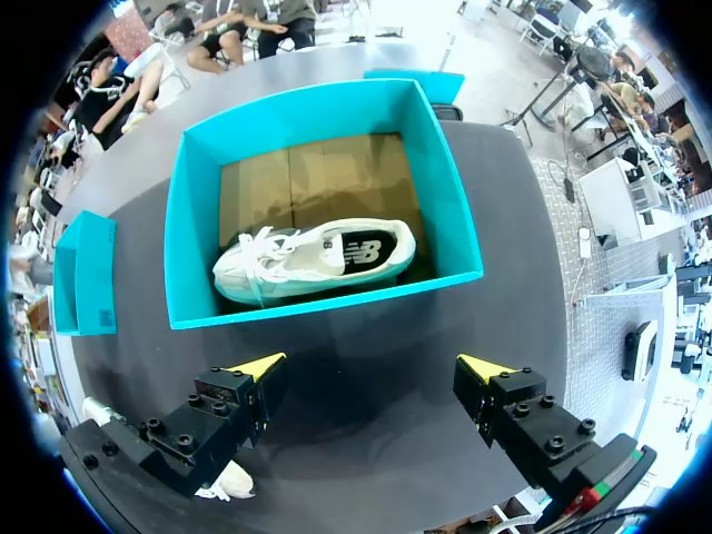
| camera depth of the point at (325, 135) | 36.3 cm. |
| the point at (418, 206)/the point at (569, 278) farther from lens | The point at (569, 278). |
| the point at (473, 461) observed depth | 33.8 cm. |
| camera range to the point at (335, 107) | 29.7 cm. |
| farther target (the point at (415, 332), the point at (460, 117)) | The point at (460, 117). |
